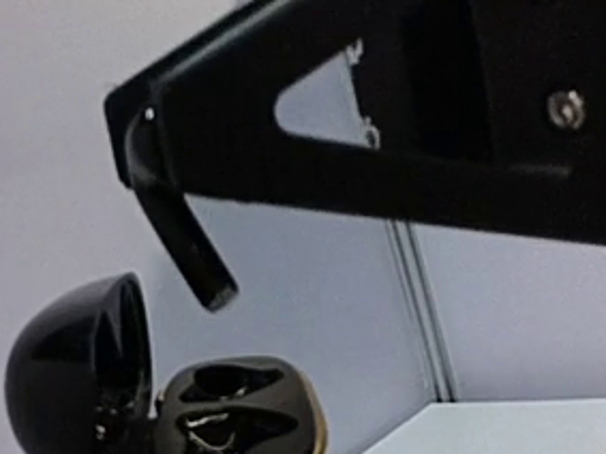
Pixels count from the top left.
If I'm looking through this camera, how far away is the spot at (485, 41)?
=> 110 mm.
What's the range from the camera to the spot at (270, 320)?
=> 925 mm.
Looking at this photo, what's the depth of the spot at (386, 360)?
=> 1078 mm.
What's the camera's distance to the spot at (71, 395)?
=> 82 mm.
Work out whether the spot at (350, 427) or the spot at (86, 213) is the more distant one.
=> The spot at (350, 427).
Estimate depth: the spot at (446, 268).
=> 1108 mm.
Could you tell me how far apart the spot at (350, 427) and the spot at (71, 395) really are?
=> 956 mm.
